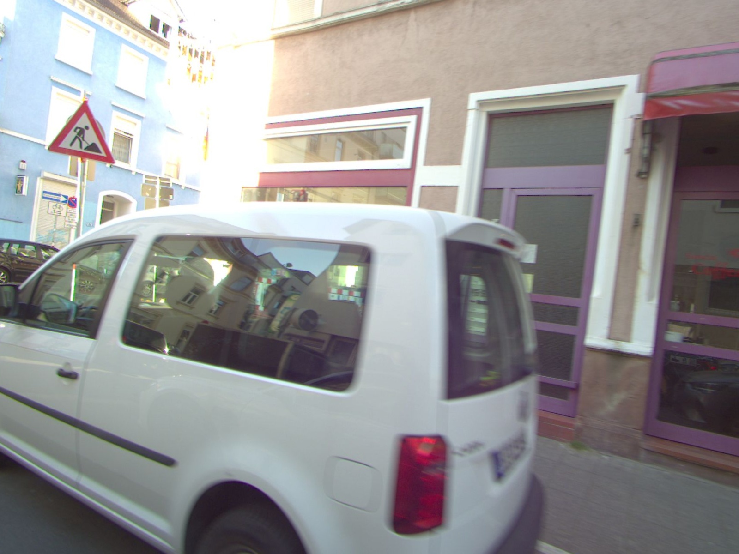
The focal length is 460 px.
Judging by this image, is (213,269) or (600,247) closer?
(213,269)

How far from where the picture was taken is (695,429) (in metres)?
5.16

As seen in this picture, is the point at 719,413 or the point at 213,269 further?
the point at 719,413

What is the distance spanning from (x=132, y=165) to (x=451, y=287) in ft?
75.0

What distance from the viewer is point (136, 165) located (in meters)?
21.1

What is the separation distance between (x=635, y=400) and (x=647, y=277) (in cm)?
118

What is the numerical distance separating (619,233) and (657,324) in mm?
957

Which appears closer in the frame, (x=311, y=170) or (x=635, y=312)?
(x=635, y=312)

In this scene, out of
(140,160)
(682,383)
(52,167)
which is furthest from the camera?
(140,160)

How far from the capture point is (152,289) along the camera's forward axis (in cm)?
221

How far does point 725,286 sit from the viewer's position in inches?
317

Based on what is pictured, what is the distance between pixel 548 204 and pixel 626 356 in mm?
1791

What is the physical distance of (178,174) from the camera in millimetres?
23437

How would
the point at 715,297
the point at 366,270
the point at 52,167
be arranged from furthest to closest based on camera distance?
the point at 52,167 → the point at 715,297 → the point at 366,270

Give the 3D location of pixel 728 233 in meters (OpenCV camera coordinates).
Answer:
(6.23, -0.73, 7.87)

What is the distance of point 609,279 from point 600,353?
0.75 meters

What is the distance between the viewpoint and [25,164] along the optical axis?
57.4 feet

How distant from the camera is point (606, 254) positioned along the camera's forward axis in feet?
15.7

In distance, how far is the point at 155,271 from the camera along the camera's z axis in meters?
2.25

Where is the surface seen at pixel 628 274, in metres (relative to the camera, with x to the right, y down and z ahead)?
(2.64, -0.02, 4.62)

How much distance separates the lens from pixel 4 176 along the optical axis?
55.3 ft

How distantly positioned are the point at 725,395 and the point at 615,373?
9.27 ft

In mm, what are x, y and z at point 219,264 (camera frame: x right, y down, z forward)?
(-705, -55, 2150)
